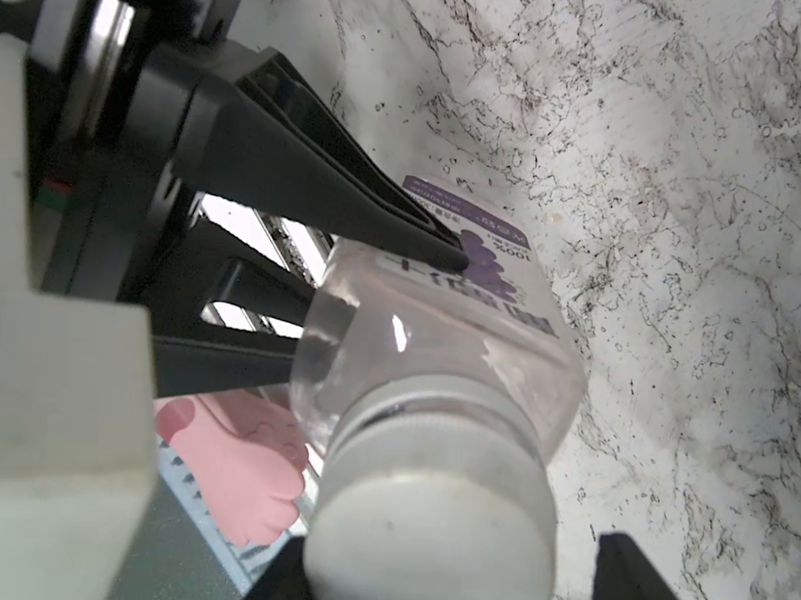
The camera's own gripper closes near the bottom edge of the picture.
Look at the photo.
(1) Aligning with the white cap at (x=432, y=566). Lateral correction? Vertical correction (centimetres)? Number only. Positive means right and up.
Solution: -0.6, +1.1
